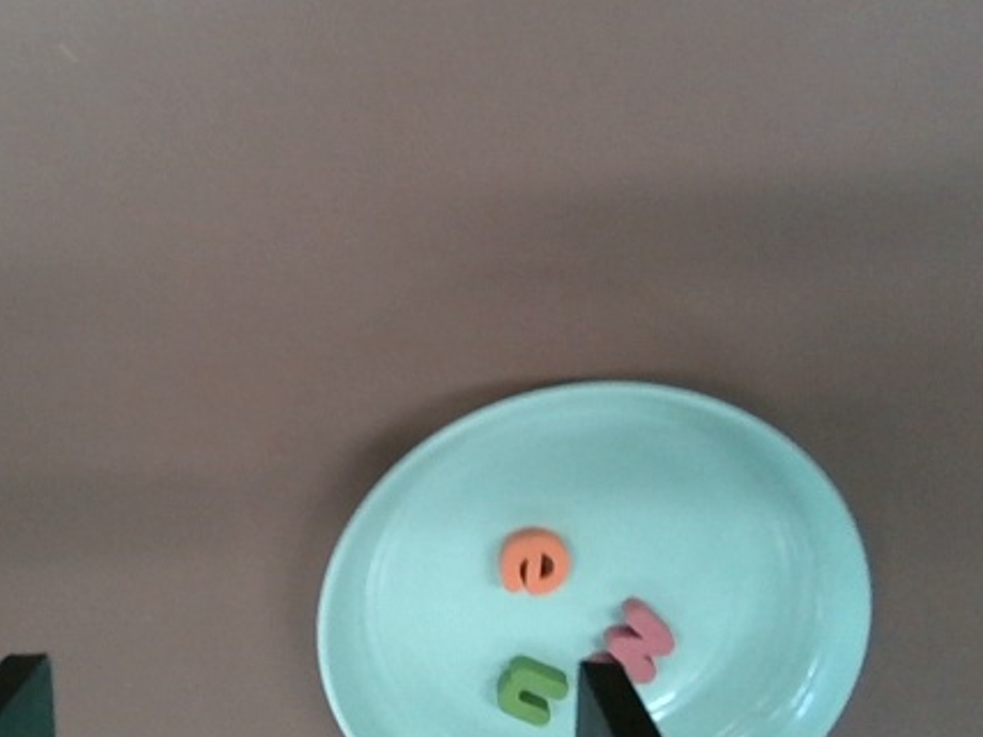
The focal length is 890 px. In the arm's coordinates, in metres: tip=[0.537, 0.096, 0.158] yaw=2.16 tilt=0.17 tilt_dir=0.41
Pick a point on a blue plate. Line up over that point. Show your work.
Blue plate: pixel (689, 512)
Going straight down, the gripper lands at: (359, 395)
Error right in the picture ≈ 0.121 m
Error up in the picture ≈ -0.045 m
Picture right, in the arm's axes = (cos(yaw), sin(yaw)) = (cos(2.16), sin(2.16)) = (-0.556, 0.831)
Picture up, in the arm's axes = (-sin(yaw), cos(yaw)) = (-0.831, -0.556)
Move = error right × picture right + error up × picture up = 0.121 × (-0.556, 0.831) + (-0.045) × (-0.831, -0.556) = (-0.030, 0.126) m
New position = tip + move = (0.537, 0.096) + (-0.030, 0.126) = (0.507, 0.222) m
Length of the move = √((-0.030)² + 0.126²) = 0.130 m
Lined up to begin with (within 0.02 m)? 0.130 ≥ 0.02, so no
